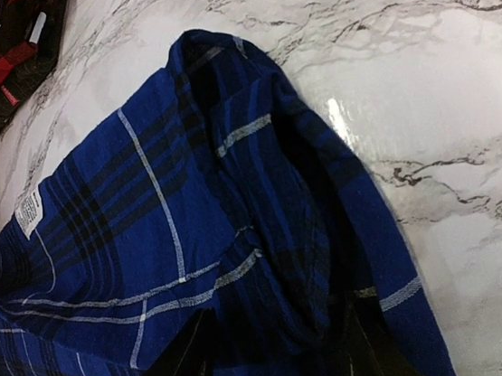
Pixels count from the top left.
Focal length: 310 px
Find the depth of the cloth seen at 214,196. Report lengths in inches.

4

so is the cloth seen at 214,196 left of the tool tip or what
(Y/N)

Y.

